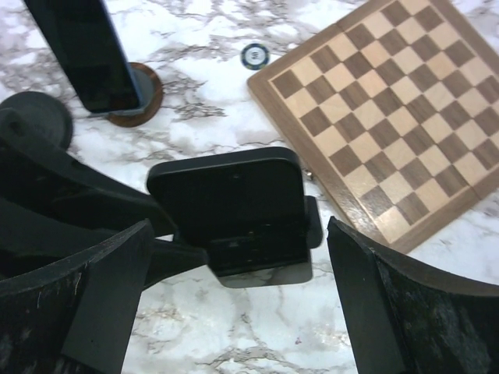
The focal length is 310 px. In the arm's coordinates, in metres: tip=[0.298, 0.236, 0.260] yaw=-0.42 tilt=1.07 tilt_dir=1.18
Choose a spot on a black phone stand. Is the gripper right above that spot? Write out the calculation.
Black phone stand: at (266, 257)
Spot straight below the gripper: (242, 231)
Error right in the picture ≈ 0.012 m
Error up in the picture ≈ -0.014 m
Picture right, in the arm's axes = (cos(yaw), sin(yaw)) = (cos(-0.42), sin(-0.42)) = (0.913, -0.408)
Picture up, in the arm's axes = (-sin(yaw), cos(yaw)) = (0.408, 0.913)
Move = error right × picture right + error up × picture up = 0.012 × (0.913, -0.408) + (-0.014) × (0.408, 0.913) = (0.005, -0.018) m
New position = tip + move = (0.298, 0.236) + (0.005, -0.018) = (0.303, 0.218) m
Length of the move = √(0.005² + (-0.018)²) = 0.019 m
Lined up (within 0.02 m)? 0.019 < 0.02, so yes
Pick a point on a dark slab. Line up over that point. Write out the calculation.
Dark slab: at (86, 54)
Spot straight below the gripper: (242, 231)
Error right in the picture ≈ -0.171 m
Error up in the picture ≈ 0.192 m
Picture right, in the arm's axes = (cos(yaw), sin(yaw)) = (cos(-0.42), sin(-0.42)) = (0.913, -0.408)
Picture up, in the arm's axes = (-sin(yaw), cos(yaw)) = (0.408, 0.913)
Move = error right × picture right + error up × picture up = -0.171 × (0.913, -0.408) + 0.192 × (0.408, 0.913) = (-0.078, 0.245) m
New position = tip + move = (0.298, 0.236) + (-0.078, 0.245) = (0.220, 0.481) m
Length of the move = √((-0.078)² + 0.245²) = 0.257 m
Lined up before the move (within 0.02 m)? 0.257 ≥ 0.02, so no
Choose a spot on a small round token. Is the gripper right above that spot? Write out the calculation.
Small round token: at (255, 54)
Spot straight below the gripper: (242, 231)
Error right in the picture ≈ 0.002 m
Error up in the picture ≈ 0.256 m
Picture right, in the arm's axes = (cos(yaw), sin(yaw)) = (cos(-0.42), sin(-0.42)) = (0.913, -0.408)
Picture up, in the arm's axes = (-sin(yaw), cos(yaw)) = (0.408, 0.913)
Move = error right × picture right + error up × picture up = 0.002 × (0.913, -0.408) + 0.256 × (0.408, 0.913) = (0.106, 0.233) m
New position = tip + move = (0.298, 0.236) + (0.106, 0.233) = (0.404, 0.469) m
Length of the move = √(0.106² + 0.233²) = 0.256 m
Lined up (within 0.02 m)? 0.256 ≥ 0.02, so no
